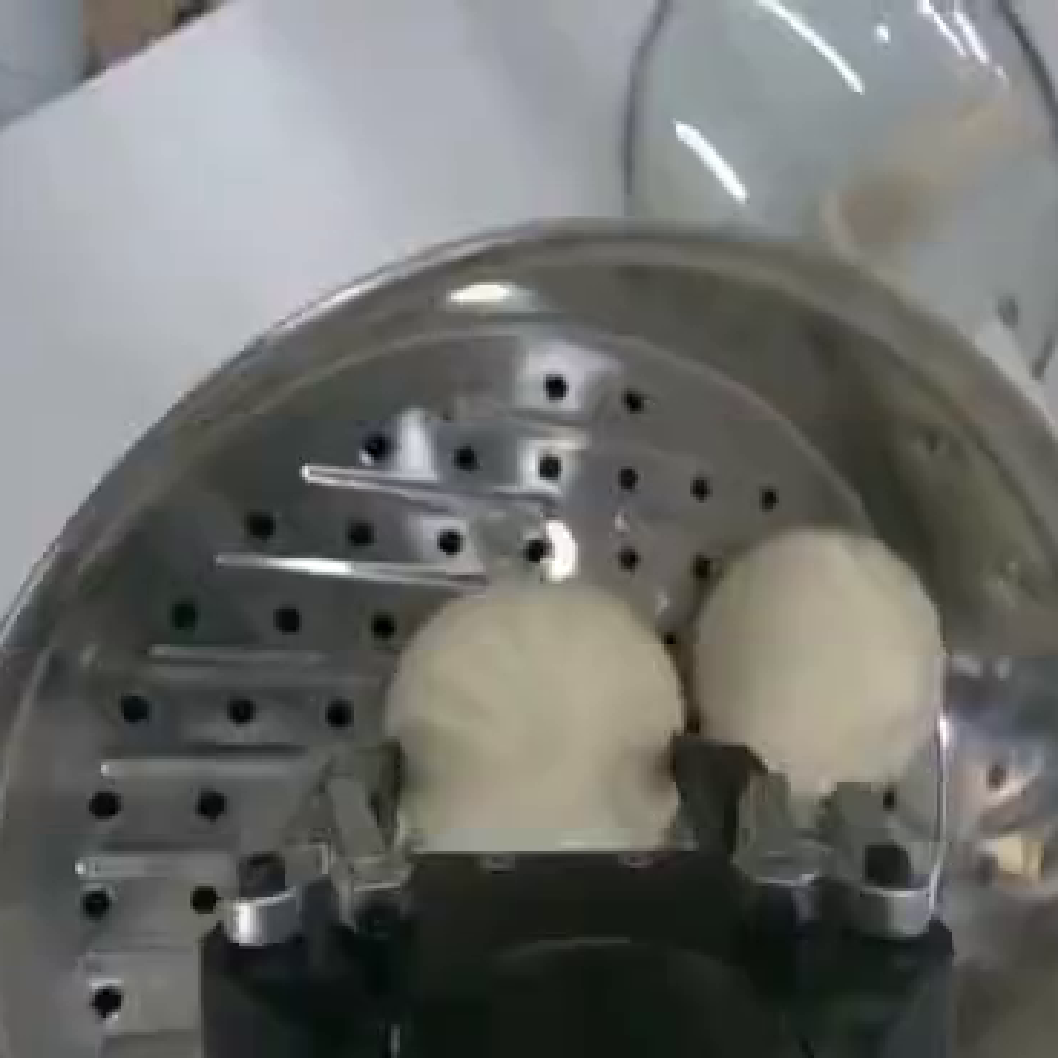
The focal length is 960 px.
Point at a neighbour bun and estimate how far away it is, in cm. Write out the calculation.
Position in the image: (815, 651)
Edge pixels: (719, 584), (929, 735)
Apparent size = sqrt((929 - 719)**2 + (735 - 584)**2) = 259 px
True size ~ 7.0 cm
Depth = focal length * true size / apparent size = 960 * 7.0 / 259 = 25.9 cm
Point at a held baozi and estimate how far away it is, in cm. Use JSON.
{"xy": [533, 697], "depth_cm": 19.0}
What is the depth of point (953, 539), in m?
0.279
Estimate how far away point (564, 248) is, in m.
0.194
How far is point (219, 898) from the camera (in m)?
0.233
